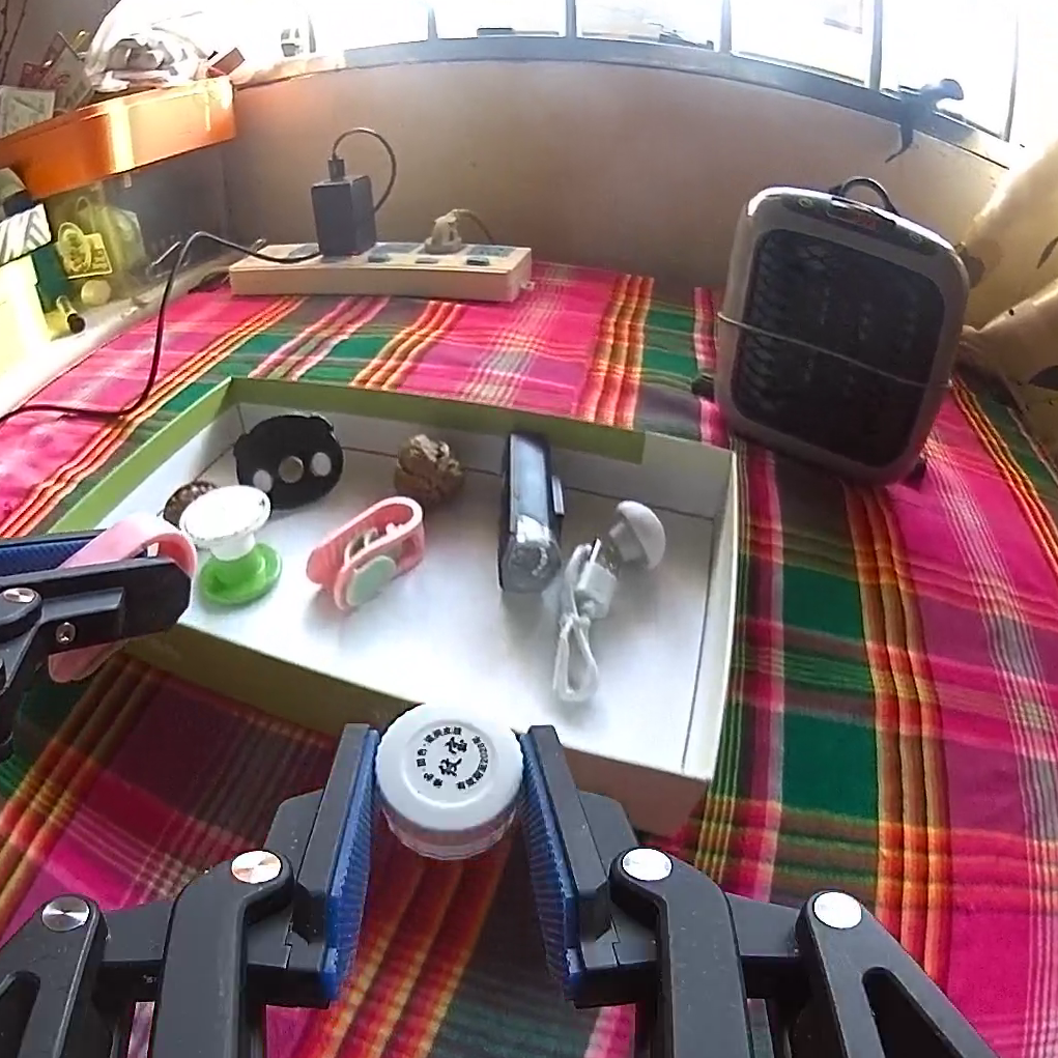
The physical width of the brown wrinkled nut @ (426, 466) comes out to 0.029 m.
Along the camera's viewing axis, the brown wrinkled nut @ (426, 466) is 0.250 m out.
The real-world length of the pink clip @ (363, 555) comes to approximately 0.046 m.
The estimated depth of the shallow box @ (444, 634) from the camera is 0.219 m.
